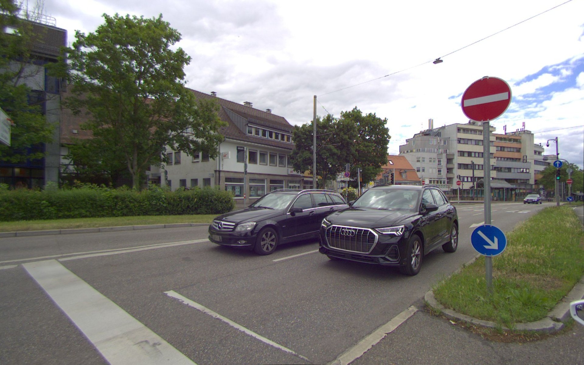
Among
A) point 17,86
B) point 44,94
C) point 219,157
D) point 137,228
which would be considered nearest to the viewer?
point 137,228

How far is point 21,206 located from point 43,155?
486 inches

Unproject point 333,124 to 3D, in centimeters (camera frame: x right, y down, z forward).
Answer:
(439, -644, 3359)

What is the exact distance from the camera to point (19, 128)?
17.2 metres

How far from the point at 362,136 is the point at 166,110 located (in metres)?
22.6

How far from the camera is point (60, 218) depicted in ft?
36.9

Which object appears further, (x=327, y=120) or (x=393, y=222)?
(x=327, y=120)

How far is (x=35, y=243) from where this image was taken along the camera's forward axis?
7.17 metres

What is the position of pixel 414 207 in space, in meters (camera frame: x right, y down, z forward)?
(2.33, 0.42, 5.81)

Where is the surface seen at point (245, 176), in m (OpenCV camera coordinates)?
(-5.18, -0.82, 32.21)

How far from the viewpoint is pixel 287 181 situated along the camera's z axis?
125 feet

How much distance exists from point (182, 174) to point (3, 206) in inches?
802

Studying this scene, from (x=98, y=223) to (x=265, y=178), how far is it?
2510 centimetres

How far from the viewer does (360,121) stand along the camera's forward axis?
3573cm

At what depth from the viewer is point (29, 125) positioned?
17.3 m

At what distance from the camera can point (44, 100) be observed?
2133 centimetres

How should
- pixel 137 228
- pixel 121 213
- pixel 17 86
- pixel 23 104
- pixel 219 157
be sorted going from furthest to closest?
pixel 219 157 → pixel 17 86 → pixel 23 104 → pixel 121 213 → pixel 137 228

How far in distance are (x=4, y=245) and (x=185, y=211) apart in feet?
31.1

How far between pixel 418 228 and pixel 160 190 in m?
14.1

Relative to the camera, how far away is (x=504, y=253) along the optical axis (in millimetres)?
6256

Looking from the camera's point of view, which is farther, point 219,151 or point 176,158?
point 176,158

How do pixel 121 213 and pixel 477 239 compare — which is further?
pixel 121 213

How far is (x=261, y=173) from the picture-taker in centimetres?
3405
